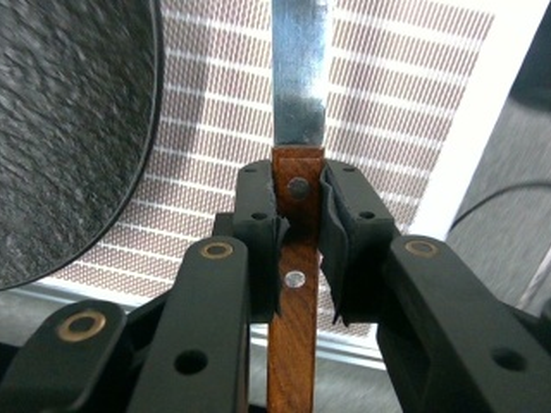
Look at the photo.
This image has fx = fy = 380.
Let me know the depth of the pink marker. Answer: I don't see a pink marker.
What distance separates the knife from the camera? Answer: 0.102 m.
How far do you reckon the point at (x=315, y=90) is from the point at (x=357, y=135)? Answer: 0.058 m.
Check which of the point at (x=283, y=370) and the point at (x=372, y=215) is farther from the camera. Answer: The point at (x=283, y=370).
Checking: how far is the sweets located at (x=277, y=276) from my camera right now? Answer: I don't see the sweets anywhere in the frame.
